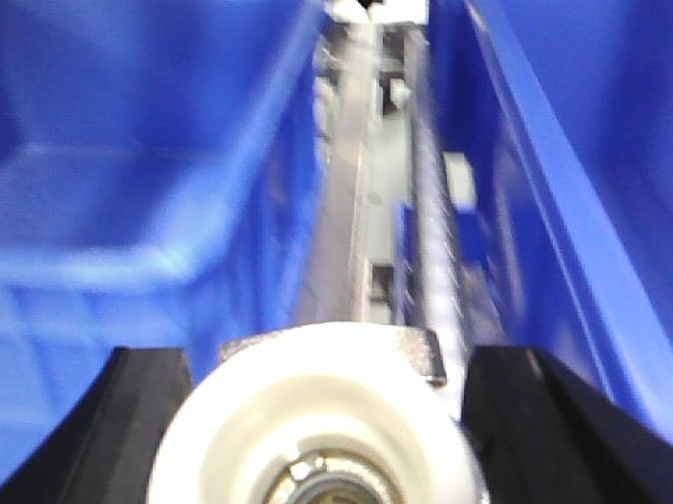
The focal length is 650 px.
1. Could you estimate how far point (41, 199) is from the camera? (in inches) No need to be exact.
22 inches.
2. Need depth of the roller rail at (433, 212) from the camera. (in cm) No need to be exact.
54 centimetres.
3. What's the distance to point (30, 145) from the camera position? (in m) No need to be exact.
0.64 metres.
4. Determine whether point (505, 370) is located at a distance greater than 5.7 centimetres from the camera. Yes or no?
Yes.
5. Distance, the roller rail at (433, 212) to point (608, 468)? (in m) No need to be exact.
0.46 metres.
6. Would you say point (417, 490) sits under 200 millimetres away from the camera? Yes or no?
Yes.
